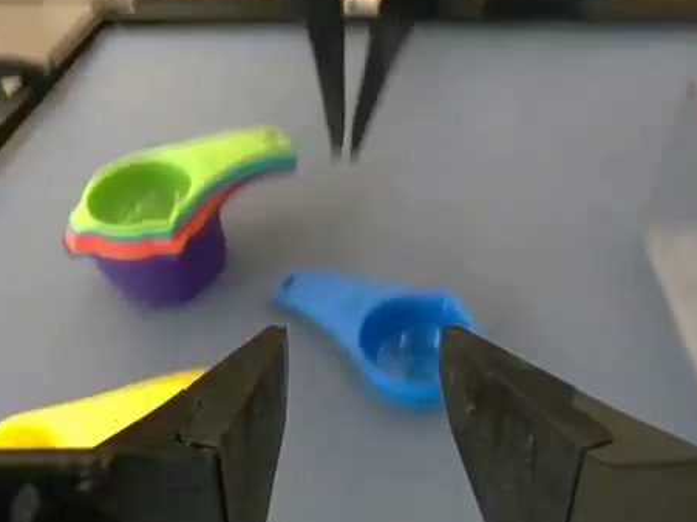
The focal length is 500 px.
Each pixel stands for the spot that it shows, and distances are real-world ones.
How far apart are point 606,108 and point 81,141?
1.475 feet

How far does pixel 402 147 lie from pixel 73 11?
291.4 centimetres

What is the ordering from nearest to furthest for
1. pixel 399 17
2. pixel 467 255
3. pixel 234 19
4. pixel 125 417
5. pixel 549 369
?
pixel 399 17
pixel 125 417
pixel 549 369
pixel 467 255
pixel 234 19

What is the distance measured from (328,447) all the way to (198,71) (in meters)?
0.392

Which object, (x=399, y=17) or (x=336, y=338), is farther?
(x=336, y=338)

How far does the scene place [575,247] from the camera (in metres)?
0.333

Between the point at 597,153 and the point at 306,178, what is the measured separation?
22.4 cm

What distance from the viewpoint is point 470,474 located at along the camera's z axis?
0.300 ft

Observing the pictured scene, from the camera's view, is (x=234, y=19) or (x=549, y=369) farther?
(x=234, y=19)

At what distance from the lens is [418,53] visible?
498mm

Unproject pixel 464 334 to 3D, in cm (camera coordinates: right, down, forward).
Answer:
(2.3, 1.5, 10.2)

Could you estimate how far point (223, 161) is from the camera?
0.293 meters

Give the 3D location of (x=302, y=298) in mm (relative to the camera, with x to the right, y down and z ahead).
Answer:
(-28, 22, 293)

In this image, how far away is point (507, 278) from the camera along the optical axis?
1.044 feet

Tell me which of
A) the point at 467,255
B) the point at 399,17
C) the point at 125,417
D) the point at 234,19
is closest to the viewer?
the point at 399,17

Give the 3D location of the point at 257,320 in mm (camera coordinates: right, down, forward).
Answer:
(-55, 36, 300)

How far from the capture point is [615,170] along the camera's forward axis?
38.0 cm

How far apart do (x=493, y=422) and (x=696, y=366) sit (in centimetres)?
25.7

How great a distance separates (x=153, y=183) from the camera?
11.71 inches

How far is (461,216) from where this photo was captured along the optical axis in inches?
13.88

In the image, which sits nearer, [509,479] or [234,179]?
[509,479]

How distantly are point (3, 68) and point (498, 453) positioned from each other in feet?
1.814

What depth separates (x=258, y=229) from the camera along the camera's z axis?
348mm
